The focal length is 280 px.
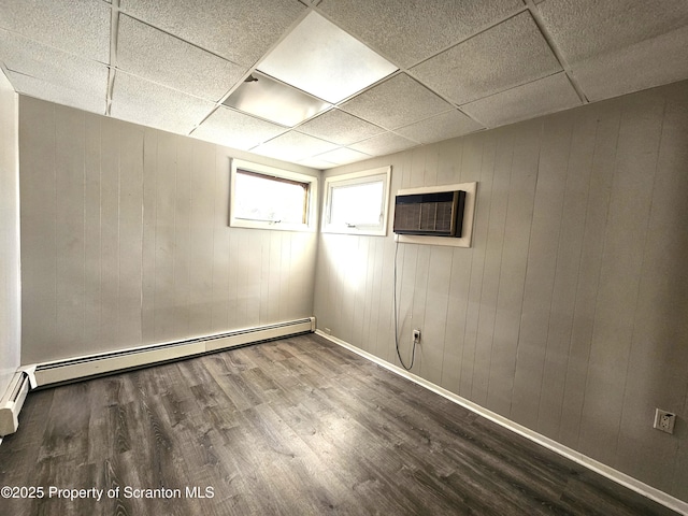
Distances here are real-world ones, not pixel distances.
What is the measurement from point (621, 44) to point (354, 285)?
2843 mm

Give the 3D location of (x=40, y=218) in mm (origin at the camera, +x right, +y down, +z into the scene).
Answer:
(-2466, -319, 2287)

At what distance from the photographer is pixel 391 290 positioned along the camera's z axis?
3.09 meters

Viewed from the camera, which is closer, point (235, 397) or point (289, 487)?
point (289, 487)

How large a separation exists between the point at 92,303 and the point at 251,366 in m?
1.54

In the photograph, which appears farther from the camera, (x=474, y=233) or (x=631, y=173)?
(x=474, y=233)

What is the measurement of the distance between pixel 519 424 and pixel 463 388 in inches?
17.8

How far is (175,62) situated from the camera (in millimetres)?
1654

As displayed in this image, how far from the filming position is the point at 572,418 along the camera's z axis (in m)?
1.90

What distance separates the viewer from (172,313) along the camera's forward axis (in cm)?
300

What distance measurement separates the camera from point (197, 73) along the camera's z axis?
5.75 feet

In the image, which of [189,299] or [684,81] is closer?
[684,81]

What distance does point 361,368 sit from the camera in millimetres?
3086

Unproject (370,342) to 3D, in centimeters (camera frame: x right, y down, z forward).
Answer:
(31, 100, 334)

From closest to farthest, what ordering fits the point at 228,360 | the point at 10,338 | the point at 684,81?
1. the point at 684,81
2. the point at 10,338
3. the point at 228,360

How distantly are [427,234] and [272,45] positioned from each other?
188cm

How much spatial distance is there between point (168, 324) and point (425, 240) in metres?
2.80

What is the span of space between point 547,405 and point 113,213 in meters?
3.92

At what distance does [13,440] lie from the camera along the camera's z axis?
1.75m

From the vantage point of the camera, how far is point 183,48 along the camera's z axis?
1.53 meters

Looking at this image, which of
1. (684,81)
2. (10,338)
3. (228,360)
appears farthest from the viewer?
(228,360)

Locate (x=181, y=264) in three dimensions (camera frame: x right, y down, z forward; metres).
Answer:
(-1.75, 0.07, 3.02)

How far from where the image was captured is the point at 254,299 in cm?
361
